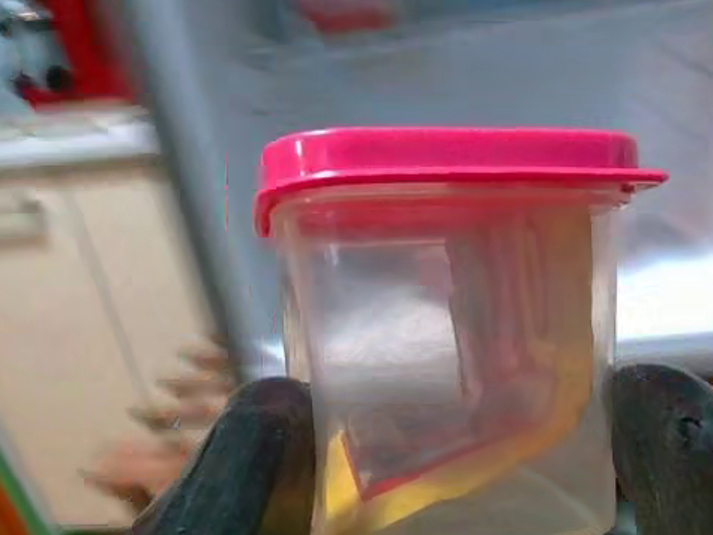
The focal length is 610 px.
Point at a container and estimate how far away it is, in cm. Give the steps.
Position in the image: (458, 388)
Edge pixels: (287, 352), (613, 352)
Size in pixels = 613 - 287 = 326 px
Real size ≈ 5.7 cm
Depth = focal length · real size / size in pixels = 610 · 5.7 / 326 = 10.7 cm
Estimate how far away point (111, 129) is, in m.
0.832
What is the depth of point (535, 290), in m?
0.100
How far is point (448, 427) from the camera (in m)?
0.105
